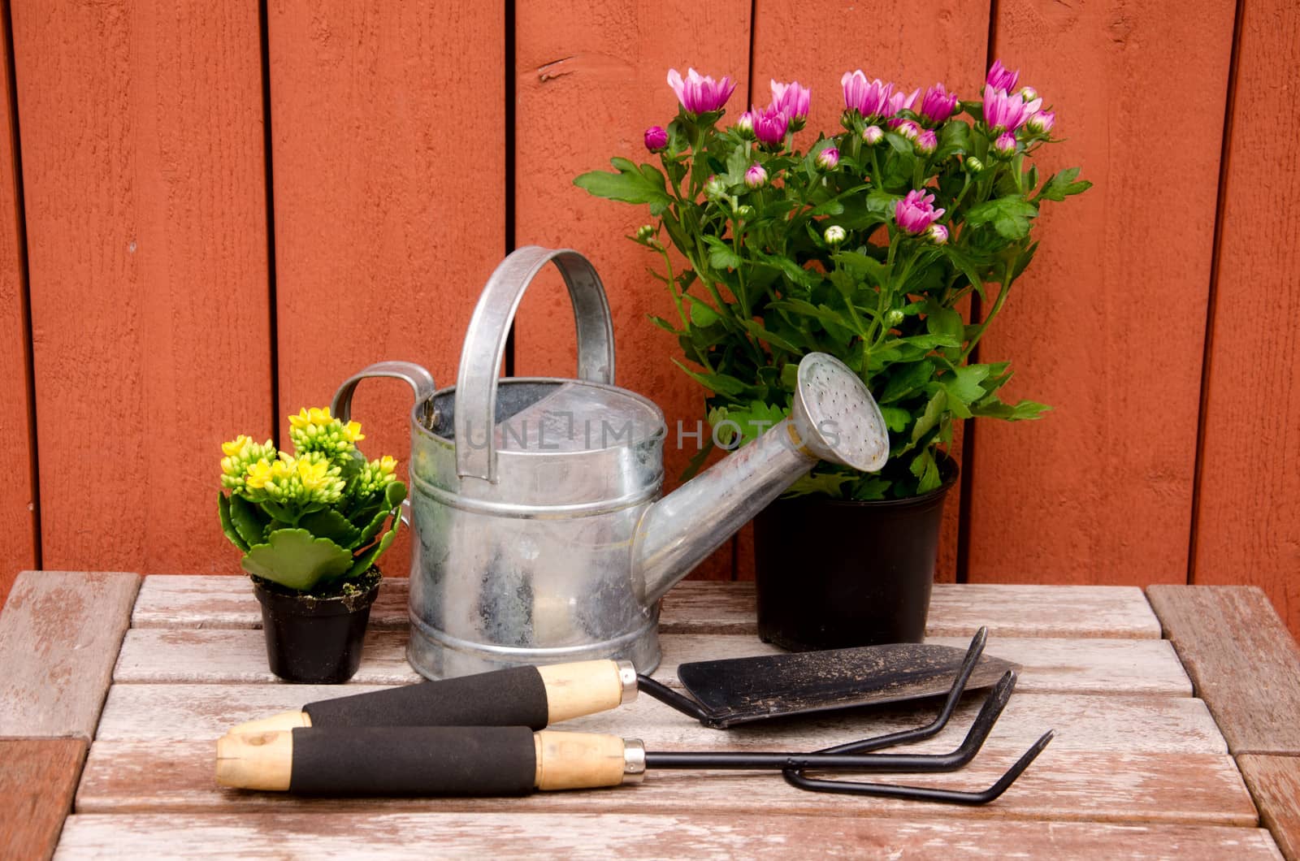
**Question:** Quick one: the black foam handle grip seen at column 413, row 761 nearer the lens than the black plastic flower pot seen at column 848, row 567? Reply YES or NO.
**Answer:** YES

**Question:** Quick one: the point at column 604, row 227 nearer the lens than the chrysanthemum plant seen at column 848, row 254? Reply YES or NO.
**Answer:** NO

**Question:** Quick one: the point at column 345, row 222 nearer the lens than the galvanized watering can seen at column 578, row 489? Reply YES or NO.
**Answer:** NO

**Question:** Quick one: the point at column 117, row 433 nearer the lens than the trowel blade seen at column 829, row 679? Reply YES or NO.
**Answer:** NO

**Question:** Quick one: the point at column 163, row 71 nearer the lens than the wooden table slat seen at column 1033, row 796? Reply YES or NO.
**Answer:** NO

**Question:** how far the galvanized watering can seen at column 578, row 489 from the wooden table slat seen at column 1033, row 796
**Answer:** 29.4 centimeters

